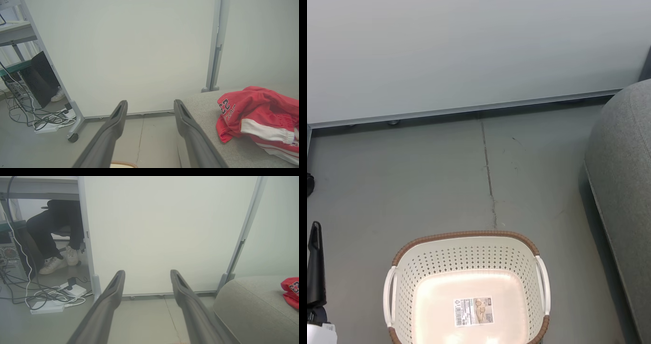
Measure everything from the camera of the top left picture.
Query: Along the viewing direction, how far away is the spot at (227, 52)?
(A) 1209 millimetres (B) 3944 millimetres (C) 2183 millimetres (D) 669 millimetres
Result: D
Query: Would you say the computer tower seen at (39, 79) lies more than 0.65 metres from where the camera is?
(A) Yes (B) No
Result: A
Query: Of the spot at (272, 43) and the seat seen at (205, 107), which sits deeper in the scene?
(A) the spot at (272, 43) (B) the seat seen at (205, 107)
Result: A
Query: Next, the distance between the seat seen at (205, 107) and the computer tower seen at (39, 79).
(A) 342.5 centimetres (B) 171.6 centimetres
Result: B
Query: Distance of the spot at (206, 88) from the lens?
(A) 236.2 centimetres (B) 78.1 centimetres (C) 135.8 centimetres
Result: B
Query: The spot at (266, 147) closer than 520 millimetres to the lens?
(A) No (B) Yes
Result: B
